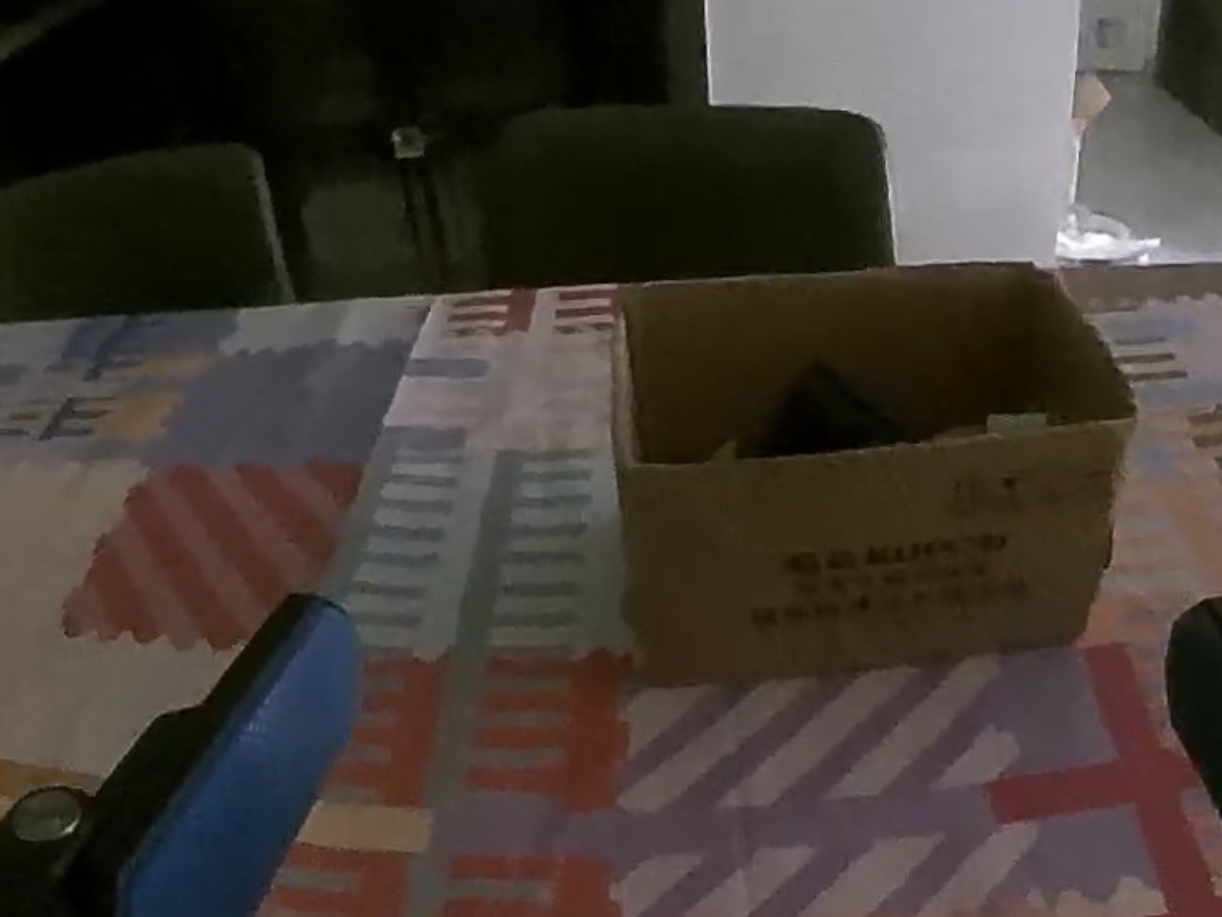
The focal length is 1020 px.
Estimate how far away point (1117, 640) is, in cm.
50.6
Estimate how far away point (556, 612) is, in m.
0.538
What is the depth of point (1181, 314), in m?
0.794
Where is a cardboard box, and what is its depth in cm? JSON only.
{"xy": [954, 543], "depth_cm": 45.0}
